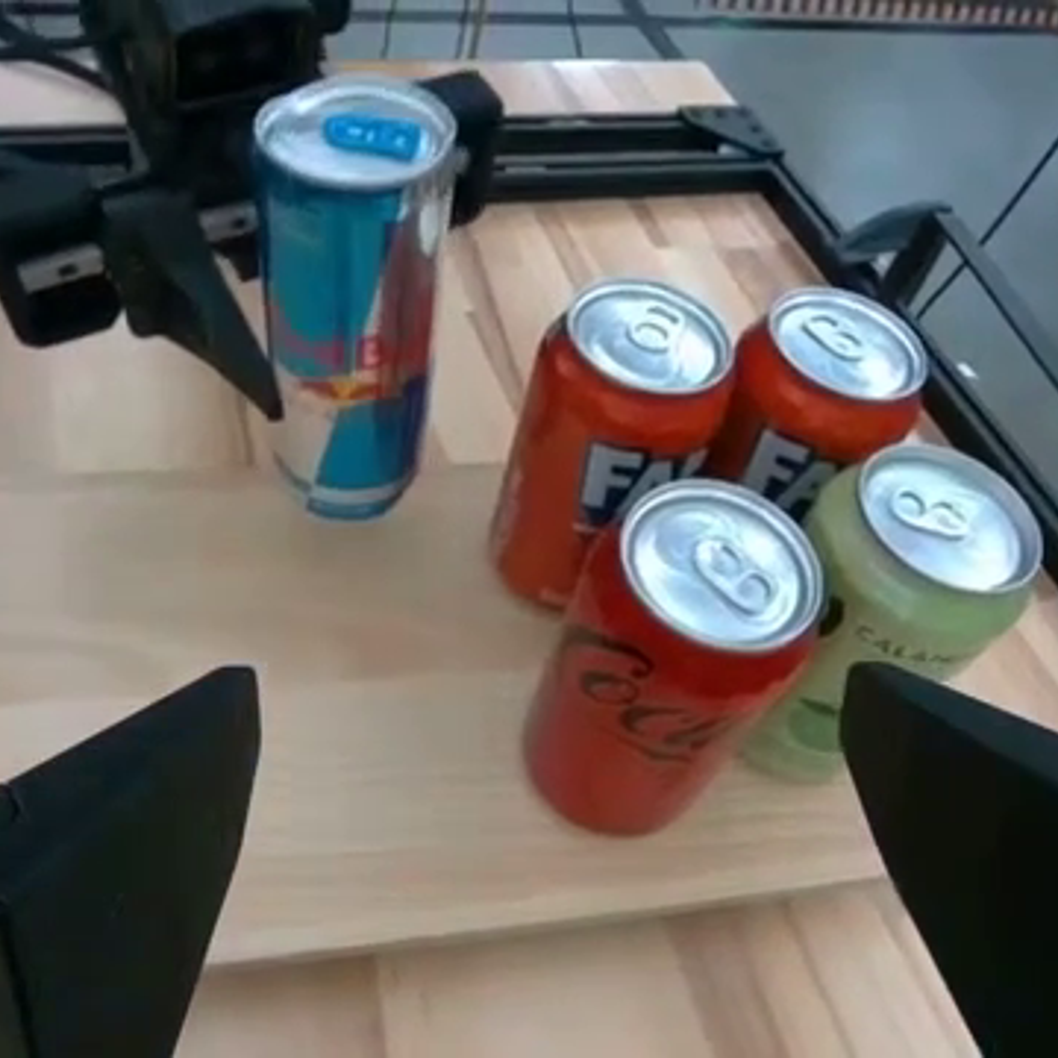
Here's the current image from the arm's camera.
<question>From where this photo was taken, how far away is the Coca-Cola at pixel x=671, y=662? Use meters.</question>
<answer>approx. 0.243 m</answer>
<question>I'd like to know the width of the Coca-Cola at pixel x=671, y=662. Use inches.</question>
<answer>approx. 2.2 in</answer>
